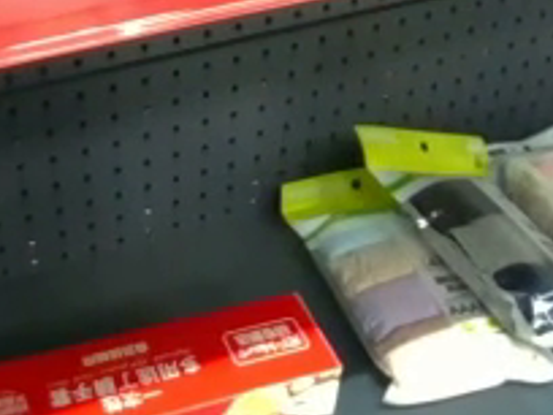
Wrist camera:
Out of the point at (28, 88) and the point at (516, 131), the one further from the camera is the point at (516, 131).
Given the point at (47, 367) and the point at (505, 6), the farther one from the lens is the point at (505, 6).
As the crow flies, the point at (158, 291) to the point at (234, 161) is 5.1 inches.
